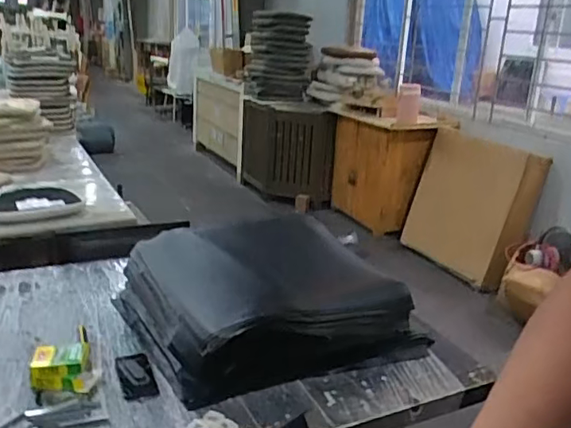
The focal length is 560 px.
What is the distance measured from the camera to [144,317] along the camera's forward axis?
1526 millimetres

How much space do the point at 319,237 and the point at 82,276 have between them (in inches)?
30.67

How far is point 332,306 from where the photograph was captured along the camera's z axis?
1.34 metres

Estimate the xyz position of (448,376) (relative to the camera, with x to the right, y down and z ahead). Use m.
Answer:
(0.413, 0.411, 1.413)

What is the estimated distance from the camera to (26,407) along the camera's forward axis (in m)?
1.23

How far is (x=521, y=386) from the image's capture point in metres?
0.38

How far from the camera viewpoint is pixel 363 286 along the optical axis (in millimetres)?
1472

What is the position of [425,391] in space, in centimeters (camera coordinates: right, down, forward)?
(33.9, 42.9, 135.7)

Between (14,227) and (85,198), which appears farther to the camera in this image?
(85,198)

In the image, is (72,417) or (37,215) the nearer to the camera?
(72,417)

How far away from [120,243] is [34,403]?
87.6 cm

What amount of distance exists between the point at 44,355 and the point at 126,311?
36.9 cm

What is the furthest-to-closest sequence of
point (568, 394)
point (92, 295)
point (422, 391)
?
point (92, 295) > point (422, 391) > point (568, 394)

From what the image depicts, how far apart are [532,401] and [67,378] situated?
1.15 metres

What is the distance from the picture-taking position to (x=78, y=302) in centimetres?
167.6

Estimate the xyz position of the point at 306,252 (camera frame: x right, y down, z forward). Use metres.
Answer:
(0.062, 0.114, 1.656)

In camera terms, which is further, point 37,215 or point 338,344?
point 37,215

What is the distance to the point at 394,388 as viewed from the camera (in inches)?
53.31

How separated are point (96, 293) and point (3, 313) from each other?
265 mm

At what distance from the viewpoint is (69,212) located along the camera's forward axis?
260.7cm

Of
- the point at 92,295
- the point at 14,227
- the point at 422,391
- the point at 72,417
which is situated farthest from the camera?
the point at 14,227

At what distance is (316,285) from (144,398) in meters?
0.49

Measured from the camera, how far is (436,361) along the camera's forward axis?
4.790 feet
